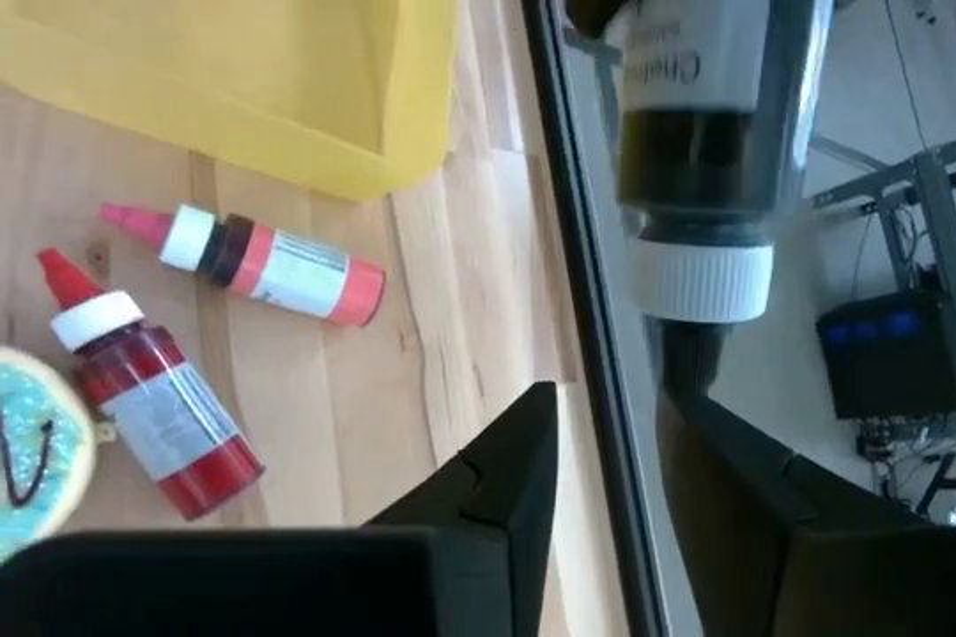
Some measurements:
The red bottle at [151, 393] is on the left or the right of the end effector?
That's left.
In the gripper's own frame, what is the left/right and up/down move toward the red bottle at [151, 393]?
Move the gripper 17.1 centimeters to the left and 5.2 centimeters down.
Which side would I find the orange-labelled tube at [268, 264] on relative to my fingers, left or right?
From what I can see, left.
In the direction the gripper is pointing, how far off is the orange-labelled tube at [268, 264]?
Estimated 15.8 centimeters.
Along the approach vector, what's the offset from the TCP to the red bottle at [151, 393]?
10.1 centimeters from the fingertips.
